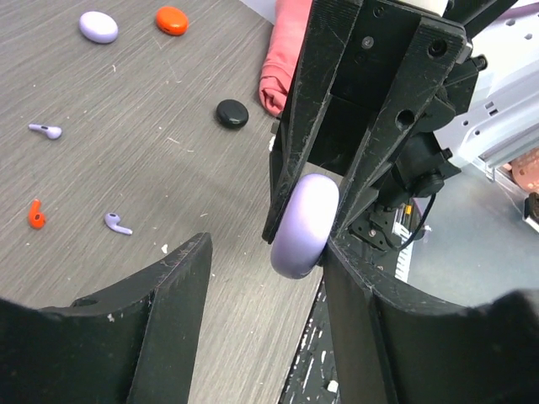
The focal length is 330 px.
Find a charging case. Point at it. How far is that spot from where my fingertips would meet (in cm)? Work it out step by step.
Where the fingertips would meet: at (264, 240), depth: about 14.9 cm
Charging case: at (231, 114), depth: about 48.2 cm
Ahead = object depth - fingertip depth = 48.2 - 14.9 = 33.3 cm
Right of the fingertips: about -5.4 cm
Down from the fingertips: about -14.7 cm
Distance = sqrt(ahead^2 + right^2 + down^2) = sqrt(33.3^2 + (-5.4)^2 + (-14.7)^2) = 36.8 cm
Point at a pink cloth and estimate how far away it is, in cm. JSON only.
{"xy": [282, 59], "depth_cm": 55.2}
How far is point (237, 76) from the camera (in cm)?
55.1
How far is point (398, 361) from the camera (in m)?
0.063
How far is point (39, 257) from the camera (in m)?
0.321
